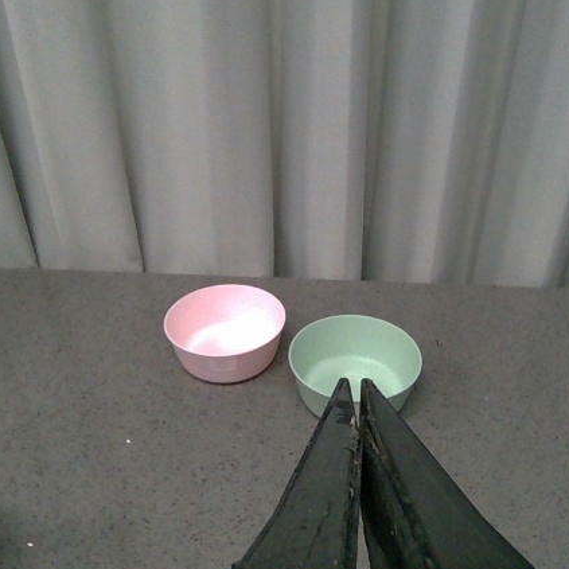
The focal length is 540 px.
Input: Before I pick it up, is the pink bowl at (222, 327) wider than 16 centimetres? Return a boolean.
Output: false
